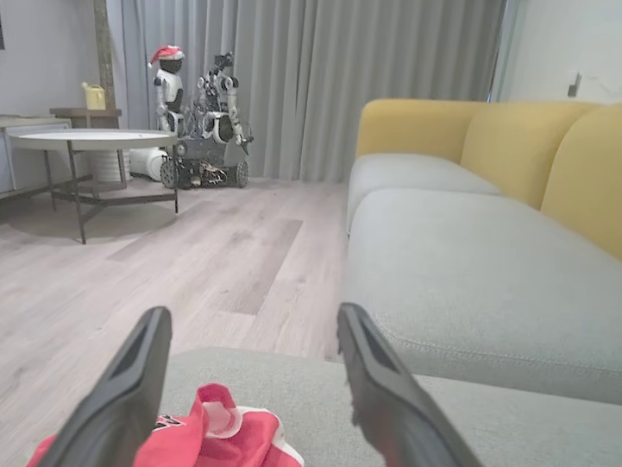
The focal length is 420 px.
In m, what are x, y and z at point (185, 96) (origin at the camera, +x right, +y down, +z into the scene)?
(-1.102, -1.198, 3.698)

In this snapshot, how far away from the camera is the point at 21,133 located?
197.6 centimetres

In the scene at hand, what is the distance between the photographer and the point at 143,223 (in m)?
2.205

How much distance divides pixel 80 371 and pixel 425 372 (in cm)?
83.2

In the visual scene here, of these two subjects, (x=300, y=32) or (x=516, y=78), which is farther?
(x=300, y=32)

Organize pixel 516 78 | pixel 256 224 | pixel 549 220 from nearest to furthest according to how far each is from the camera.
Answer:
pixel 549 220, pixel 256 224, pixel 516 78

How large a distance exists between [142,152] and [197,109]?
567 mm

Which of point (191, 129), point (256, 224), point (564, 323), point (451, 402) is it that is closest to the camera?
point (451, 402)

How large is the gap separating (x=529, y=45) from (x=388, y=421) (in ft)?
10.643

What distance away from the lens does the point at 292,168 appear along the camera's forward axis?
3.864 meters

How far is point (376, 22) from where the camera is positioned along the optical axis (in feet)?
11.548

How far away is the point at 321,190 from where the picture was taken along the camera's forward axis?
135.96 inches

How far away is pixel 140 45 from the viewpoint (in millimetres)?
3718

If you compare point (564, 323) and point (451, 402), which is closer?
point (451, 402)

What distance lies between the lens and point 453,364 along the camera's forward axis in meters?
0.567

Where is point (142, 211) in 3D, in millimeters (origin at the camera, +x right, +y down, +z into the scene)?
(-1011, -141, 2455)

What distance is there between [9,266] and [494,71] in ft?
11.634

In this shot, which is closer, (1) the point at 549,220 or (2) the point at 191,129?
(1) the point at 549,220

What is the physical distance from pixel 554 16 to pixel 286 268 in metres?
2.038

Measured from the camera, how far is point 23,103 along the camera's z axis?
99.96 inches

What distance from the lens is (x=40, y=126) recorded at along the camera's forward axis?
2217 mm

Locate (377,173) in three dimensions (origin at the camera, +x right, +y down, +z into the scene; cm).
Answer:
(29.1, -26.3, 200.0)

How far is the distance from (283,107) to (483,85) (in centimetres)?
156.7
